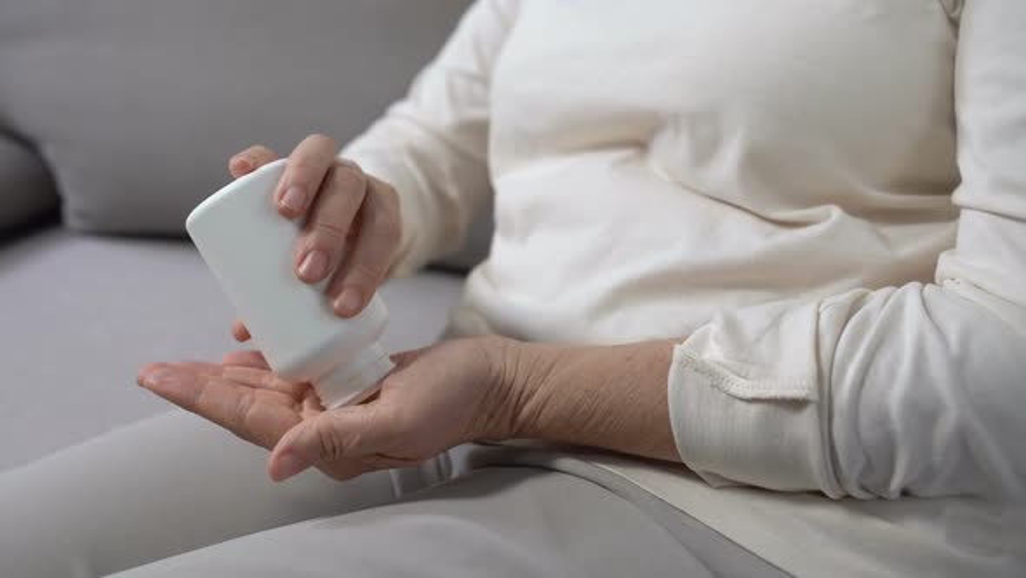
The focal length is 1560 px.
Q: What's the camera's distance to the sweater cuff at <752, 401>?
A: 69.0 cm
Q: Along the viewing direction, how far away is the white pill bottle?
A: 69.8 cm
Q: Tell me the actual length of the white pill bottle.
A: 11.4 cm
